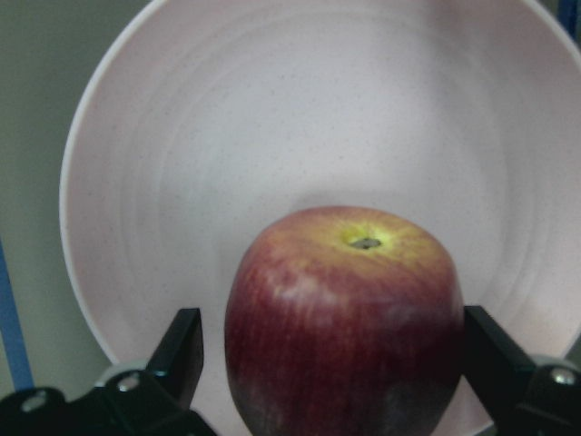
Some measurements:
**Question:** Tell me which of the point at <199, 373> and the point at <495, 316> sits nearer to the lens.
**Answer:** The point at <199, 373>.

**Question:** From where the camera sits, does the point at <82, 152> lie nearer than the point at <409, 199>? Answer yes or no.
**Answer:** Yes.

**Question:** What distance is the point at <524, 113> from the camera at?
**Answer:** 15.3 centimeters.

